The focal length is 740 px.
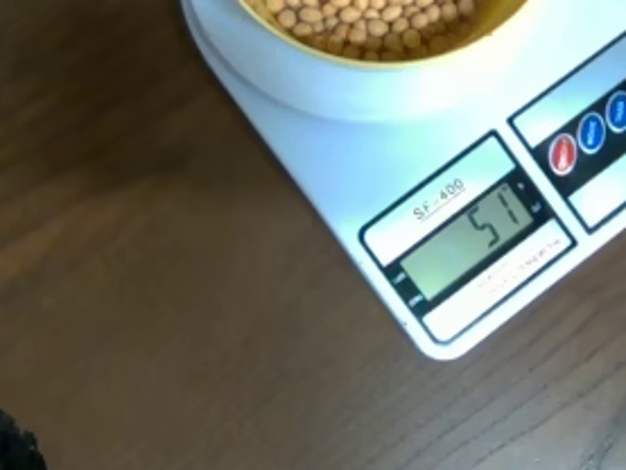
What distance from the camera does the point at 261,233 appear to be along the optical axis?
0.993 ft

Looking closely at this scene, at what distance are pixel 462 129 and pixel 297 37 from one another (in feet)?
0.240

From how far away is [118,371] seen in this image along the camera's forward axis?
0.985 feet

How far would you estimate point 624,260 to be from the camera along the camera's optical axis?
0.294 metres

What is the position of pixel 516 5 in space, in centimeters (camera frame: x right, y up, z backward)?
(6.7, 7.5, -23.2)

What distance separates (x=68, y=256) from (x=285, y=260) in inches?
3.48

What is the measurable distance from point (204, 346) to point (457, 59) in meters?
0.151

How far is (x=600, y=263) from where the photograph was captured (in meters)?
0.295

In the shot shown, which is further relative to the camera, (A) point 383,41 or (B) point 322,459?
(B) point 322,459

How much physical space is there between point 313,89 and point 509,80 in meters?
0.083

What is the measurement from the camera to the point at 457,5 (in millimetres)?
256

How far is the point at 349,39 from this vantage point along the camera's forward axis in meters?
0.253

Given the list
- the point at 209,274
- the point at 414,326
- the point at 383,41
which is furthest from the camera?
the point at 209,274

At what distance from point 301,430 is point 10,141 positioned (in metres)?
0.169

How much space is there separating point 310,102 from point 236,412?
0.412 ft

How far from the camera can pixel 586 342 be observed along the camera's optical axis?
0.959 feet

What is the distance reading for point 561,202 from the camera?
11.03 inches

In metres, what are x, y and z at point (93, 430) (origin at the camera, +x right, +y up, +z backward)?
(-0.086, -0.076, -0.299)

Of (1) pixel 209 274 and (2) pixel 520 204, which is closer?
(2) pixel 520 204

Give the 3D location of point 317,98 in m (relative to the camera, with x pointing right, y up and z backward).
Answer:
(0.002, 0.048, -0.256)

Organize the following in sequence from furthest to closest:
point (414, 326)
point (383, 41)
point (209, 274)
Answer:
point (209, 274), point (414, 326), point (383, 41)

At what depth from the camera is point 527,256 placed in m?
0.280
